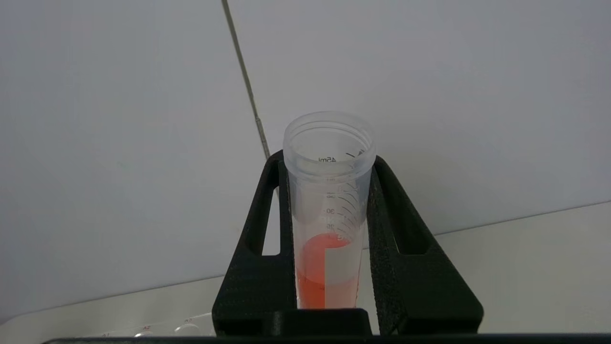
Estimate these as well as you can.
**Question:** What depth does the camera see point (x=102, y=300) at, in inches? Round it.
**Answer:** about 16 in

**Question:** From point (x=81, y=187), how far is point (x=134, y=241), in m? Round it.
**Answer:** about 0.09 m

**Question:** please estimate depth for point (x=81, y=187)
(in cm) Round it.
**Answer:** about 32 cm

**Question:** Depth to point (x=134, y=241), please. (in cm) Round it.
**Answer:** about 36 cm

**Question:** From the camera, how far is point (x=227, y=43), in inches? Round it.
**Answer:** about 10 in

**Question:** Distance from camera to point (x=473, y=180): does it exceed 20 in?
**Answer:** no

